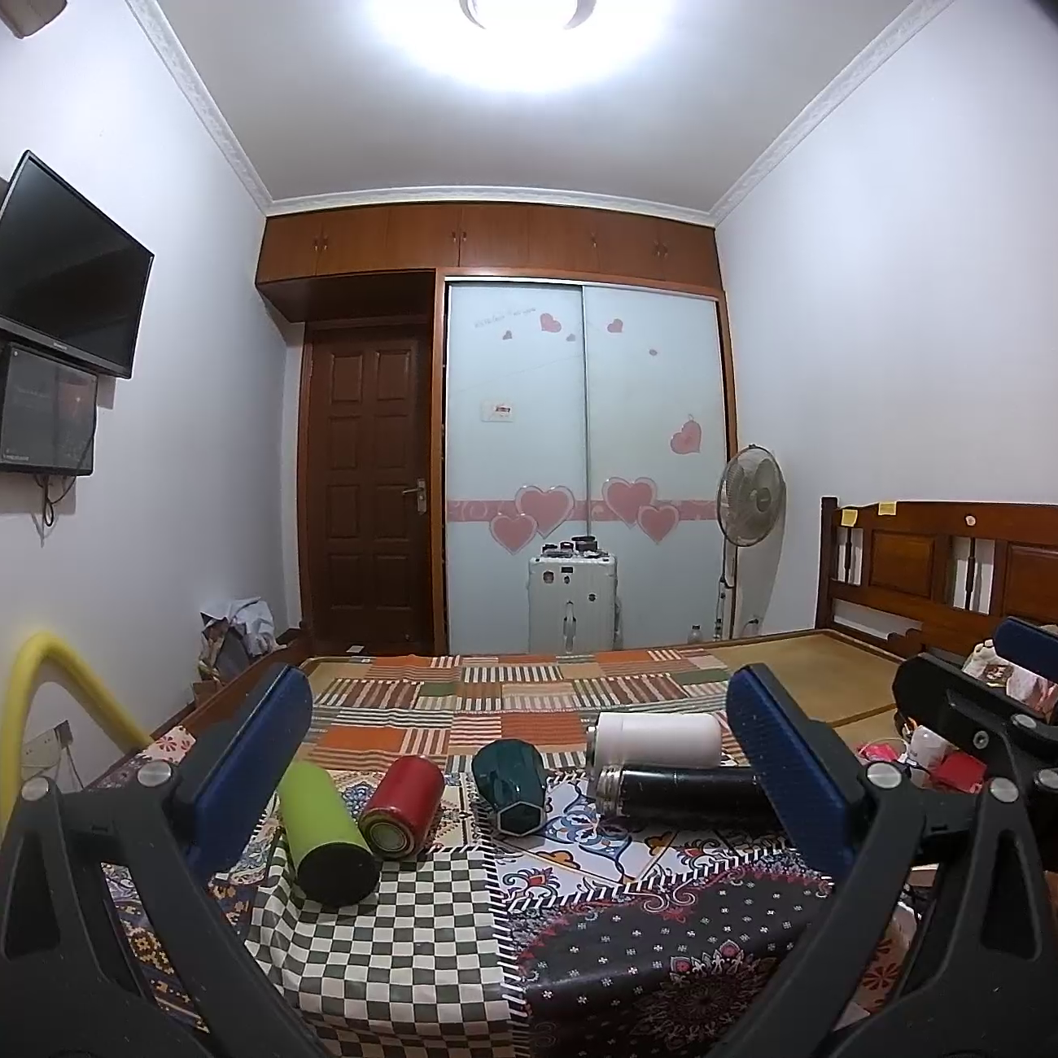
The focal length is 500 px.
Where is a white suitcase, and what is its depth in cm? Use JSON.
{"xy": [570, 589], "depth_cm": 204.1}
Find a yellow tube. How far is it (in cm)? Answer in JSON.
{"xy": [128, 736], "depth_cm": 107.7}
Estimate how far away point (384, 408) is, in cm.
290.8
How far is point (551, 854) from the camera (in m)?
0.368
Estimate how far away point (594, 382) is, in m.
2.407
